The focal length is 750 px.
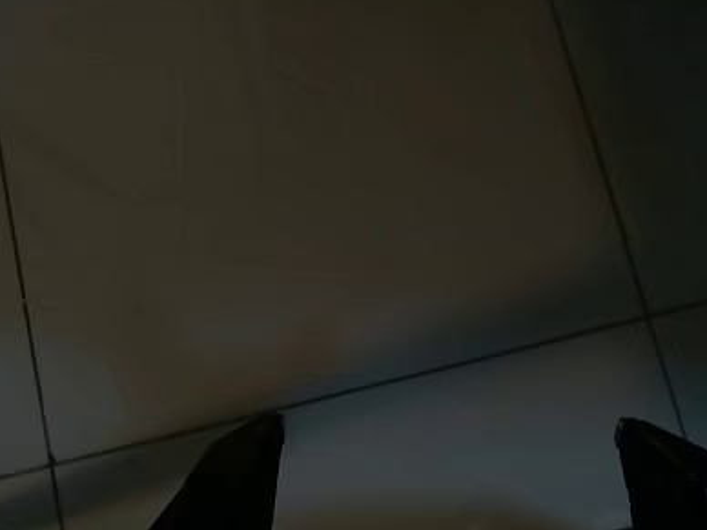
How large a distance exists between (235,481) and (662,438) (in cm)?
5.7

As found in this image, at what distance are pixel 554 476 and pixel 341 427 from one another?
162 millimetres

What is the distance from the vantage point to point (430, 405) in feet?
1.814

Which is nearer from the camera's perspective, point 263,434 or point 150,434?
point 263,434

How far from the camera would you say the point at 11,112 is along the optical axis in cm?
65.9

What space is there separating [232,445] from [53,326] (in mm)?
543

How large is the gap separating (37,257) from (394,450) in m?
0.327

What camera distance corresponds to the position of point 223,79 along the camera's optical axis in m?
0.643

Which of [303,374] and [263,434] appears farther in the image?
[303,374]

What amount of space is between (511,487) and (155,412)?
27.6 cm

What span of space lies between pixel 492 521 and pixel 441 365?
12.1 centimetres

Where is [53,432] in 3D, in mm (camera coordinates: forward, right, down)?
(580, -231, 130)

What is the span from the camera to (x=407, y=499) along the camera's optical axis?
21.11 inches

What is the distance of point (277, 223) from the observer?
23.70 inches

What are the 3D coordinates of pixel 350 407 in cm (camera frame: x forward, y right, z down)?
(56.0, -0.2, 10.8)

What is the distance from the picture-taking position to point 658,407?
1.761 ft

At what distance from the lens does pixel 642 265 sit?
0.564m

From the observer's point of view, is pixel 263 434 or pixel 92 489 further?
pixel 92 489

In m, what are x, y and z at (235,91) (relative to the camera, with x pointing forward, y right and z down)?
(0.638, -0.096, -0.142)

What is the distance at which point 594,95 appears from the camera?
0.604 m

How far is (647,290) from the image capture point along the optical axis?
559mm
